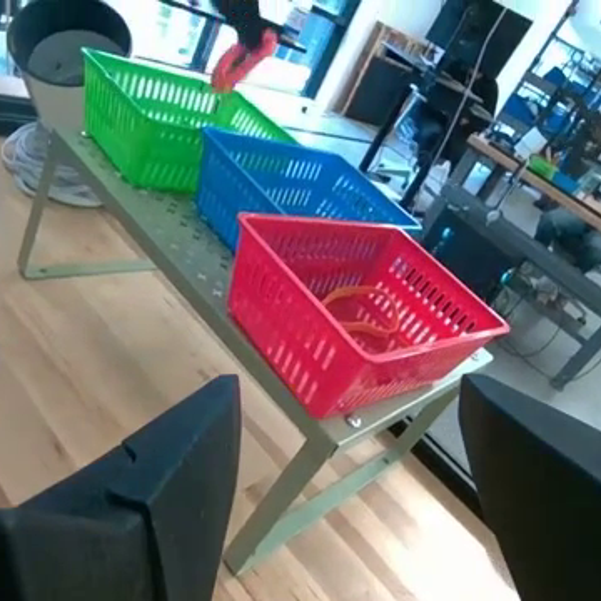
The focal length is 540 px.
Give the straight-line distance between the red basket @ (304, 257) and the tool tip.
Answer: 23.1 centimeters
Is the small pale green stand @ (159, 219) on the gripper's right or left side?
Answer: left
Along the gripper's pointing direction, would the small pale green stand lie beyond a 20 centimeters advance?
Answer: yes
